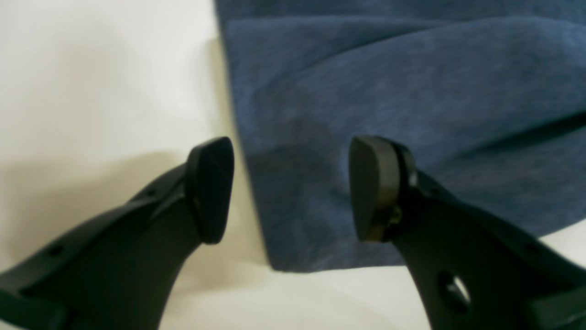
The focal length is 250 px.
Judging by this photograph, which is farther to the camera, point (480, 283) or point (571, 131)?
point (571, 131)

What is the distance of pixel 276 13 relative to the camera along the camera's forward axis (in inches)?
5.90

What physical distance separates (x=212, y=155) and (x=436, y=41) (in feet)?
0.43

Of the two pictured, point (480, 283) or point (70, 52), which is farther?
point (70, 52)

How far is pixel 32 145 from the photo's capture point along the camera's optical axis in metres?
0.20

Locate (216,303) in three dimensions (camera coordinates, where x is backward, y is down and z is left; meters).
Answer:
(-0.188, 0.103, 0.062)

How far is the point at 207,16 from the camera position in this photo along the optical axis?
0.16m

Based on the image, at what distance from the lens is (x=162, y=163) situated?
18.0 cm

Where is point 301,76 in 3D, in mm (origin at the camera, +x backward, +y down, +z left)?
(-147, -54, -2)

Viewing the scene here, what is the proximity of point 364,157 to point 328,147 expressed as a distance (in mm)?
60

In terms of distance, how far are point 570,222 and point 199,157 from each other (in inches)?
7.34

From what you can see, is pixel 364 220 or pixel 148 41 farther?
pixel 148 41

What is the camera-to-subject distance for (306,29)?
0.14 metres

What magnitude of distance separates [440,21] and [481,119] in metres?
0.06

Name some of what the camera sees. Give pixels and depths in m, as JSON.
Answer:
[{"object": "T-shirt", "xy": [389, 91], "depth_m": 0.140}]

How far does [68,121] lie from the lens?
0.19 meters

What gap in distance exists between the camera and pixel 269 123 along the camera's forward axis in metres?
0.15

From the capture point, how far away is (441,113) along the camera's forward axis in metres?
0.14
